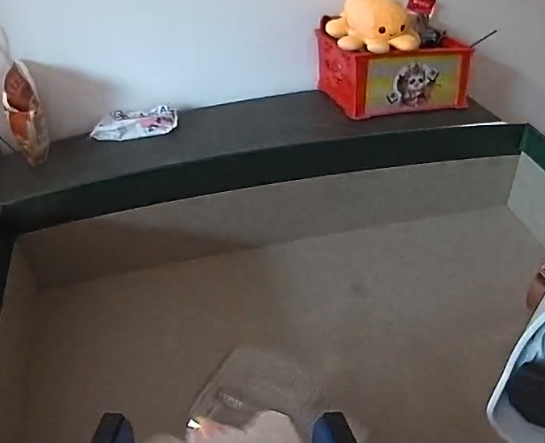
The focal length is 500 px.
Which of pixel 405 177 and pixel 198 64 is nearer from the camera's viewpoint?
pixel 405 177

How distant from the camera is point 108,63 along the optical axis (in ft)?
3.47

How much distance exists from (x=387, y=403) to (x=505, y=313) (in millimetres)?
80

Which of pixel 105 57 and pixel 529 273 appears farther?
pixel 105 57

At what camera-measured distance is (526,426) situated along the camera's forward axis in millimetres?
116

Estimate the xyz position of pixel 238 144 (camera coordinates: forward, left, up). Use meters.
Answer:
(1.015, 0.068, 0.160)

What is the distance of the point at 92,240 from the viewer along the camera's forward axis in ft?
0.73

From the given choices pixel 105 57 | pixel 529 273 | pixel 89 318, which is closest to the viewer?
pixel 89 318

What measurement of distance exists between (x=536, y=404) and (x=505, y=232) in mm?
170

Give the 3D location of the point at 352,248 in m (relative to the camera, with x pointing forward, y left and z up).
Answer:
(0.250, -0.041, -0.013)

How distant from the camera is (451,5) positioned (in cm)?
122.0

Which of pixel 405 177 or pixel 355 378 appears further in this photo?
pixel 405 177

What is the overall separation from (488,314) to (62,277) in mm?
205

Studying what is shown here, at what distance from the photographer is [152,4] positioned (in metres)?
1.01

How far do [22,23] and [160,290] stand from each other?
980mm

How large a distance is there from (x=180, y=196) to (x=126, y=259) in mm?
42

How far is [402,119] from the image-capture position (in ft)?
3.57

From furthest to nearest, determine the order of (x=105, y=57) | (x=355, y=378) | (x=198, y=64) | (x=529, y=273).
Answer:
1. (x=198, y=64)
2. (x=105, y=57)
3. (x=529, y=273)
4. (x=355, y=378)

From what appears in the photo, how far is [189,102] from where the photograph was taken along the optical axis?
1178 mm

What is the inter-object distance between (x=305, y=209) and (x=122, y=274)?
0.316 feet

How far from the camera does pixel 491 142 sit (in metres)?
0.26

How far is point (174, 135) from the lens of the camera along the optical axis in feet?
3.47

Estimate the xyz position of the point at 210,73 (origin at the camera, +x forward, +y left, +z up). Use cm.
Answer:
(115.4, 14.0, 35.7)
